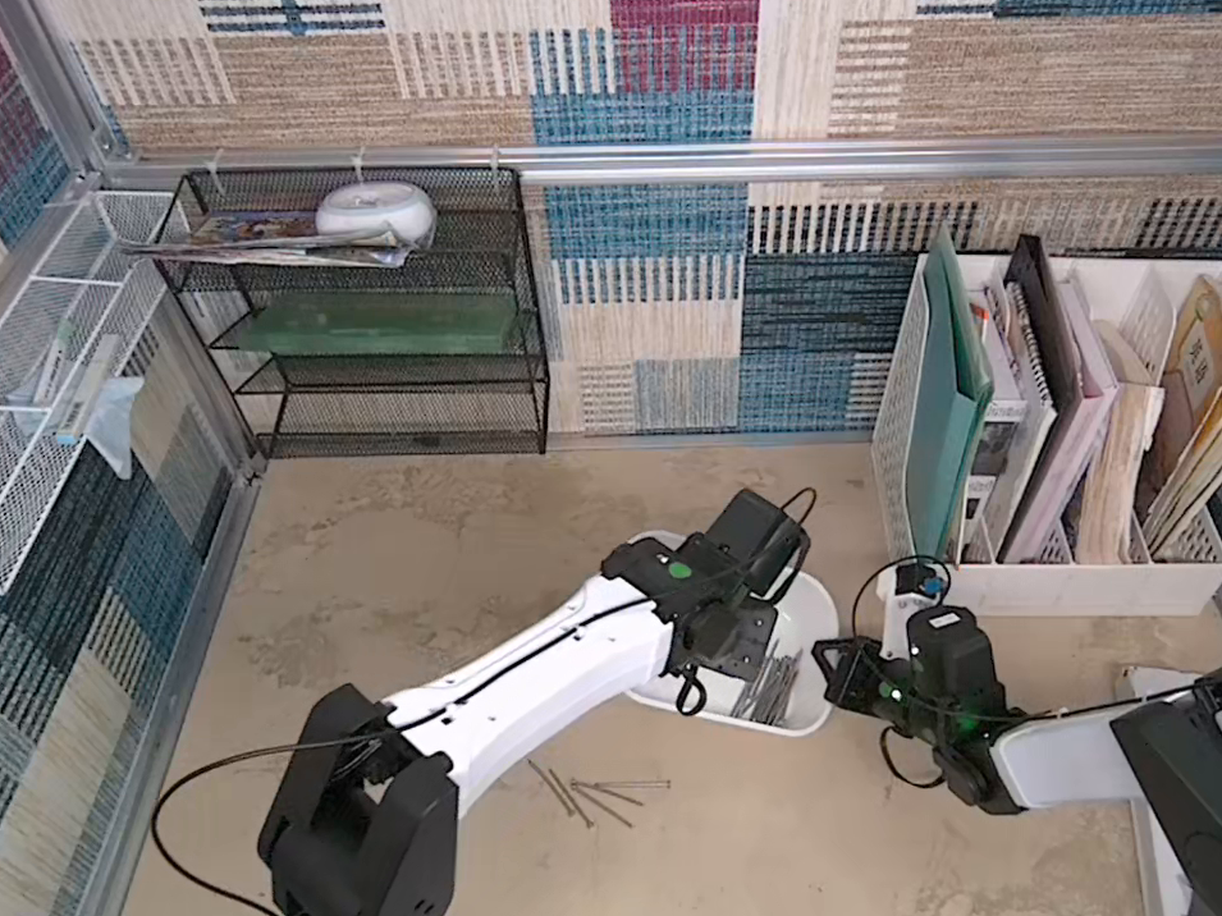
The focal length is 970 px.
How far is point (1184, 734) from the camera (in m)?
0.54
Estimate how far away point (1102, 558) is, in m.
0.99
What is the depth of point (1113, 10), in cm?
86.8
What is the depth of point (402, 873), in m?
0.47
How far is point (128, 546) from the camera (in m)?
1.01
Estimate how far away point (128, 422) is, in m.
0.79
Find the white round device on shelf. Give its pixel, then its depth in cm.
(396, 210), 89.9 cm
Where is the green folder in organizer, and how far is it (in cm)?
(950, 397), 83.5 cm
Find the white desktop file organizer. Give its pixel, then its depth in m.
(1057, 438), 0.869 m
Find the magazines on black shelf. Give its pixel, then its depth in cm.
(379, 228), 80.4 cm
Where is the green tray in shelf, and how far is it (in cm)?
(387, 326), 96.3 cm
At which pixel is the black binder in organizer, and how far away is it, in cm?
(1029, 275), 94.3 cm
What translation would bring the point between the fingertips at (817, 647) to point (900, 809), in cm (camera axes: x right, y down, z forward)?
7.1, 14.7, -5.6
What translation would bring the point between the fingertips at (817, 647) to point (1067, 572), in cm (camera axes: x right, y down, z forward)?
25.9, -7.6, 1.3
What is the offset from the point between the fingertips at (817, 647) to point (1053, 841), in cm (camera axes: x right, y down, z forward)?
21.1, 17.2, -7.3
